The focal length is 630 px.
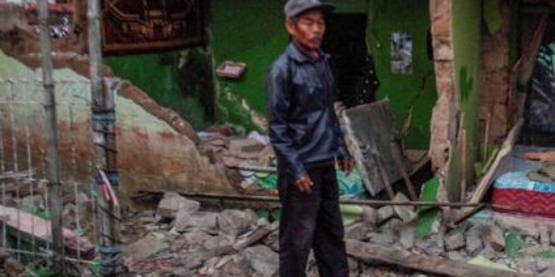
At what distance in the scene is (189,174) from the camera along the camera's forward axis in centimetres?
685

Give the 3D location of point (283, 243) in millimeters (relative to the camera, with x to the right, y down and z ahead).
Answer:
(69, 768, 4723)

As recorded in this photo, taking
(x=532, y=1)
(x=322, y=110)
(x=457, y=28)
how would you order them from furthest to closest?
(x=532, y=1) > (x=457, y=28) > (x=322, y=110)

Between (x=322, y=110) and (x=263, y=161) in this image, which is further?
(x=263, y=161)

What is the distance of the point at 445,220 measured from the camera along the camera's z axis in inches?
234

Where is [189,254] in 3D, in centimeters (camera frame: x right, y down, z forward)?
(-74, 102, 589)

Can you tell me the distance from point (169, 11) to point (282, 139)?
539cm

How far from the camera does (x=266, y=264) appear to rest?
5401 mm

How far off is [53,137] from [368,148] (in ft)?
9.65

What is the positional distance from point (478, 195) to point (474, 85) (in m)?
1.68

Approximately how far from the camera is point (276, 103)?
14.3 feet

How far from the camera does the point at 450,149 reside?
19.4 feet

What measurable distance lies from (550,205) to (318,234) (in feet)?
8.21

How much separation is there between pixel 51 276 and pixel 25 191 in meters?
1.89

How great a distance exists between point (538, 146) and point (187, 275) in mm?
4788

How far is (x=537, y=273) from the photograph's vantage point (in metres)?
4.93

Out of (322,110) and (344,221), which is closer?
(322,110)

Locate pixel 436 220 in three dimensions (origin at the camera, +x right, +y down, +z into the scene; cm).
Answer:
(156, 80, 603)

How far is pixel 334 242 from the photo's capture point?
15.9 ft

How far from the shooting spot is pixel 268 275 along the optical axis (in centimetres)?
531

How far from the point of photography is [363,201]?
19.9ft

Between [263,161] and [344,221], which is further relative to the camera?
[263,161]

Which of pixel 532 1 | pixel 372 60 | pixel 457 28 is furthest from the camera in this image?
pixel 372 60
